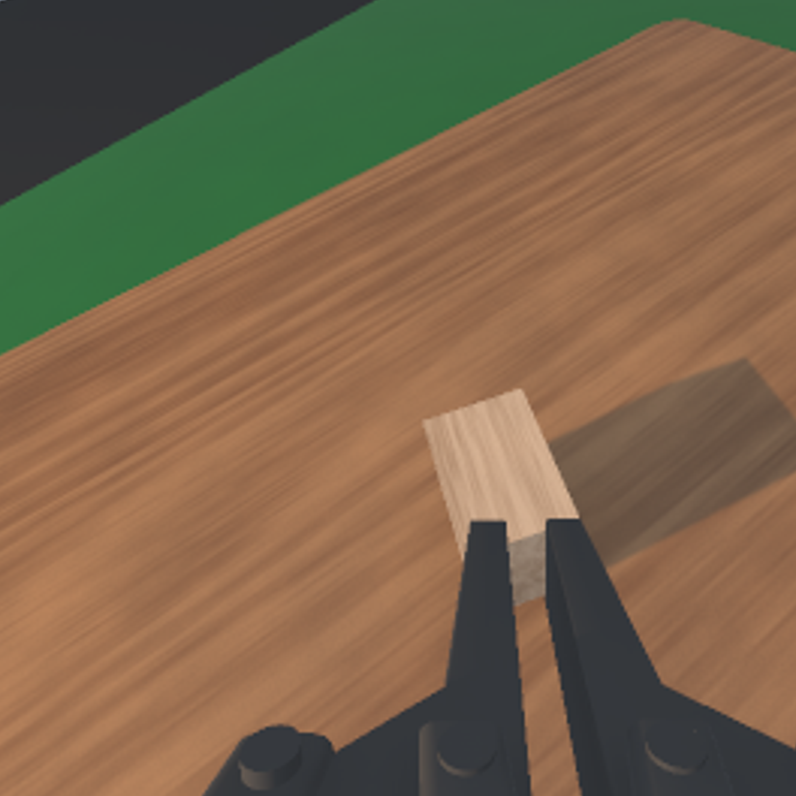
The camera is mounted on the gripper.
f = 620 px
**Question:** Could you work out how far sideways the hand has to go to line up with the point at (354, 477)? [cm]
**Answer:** left: 5.2 cm

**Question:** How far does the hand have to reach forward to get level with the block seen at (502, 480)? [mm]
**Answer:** 67 mm

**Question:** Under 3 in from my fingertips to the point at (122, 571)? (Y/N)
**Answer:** N

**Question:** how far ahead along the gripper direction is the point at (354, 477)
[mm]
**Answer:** 122 mm

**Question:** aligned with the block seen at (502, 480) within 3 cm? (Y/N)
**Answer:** Y

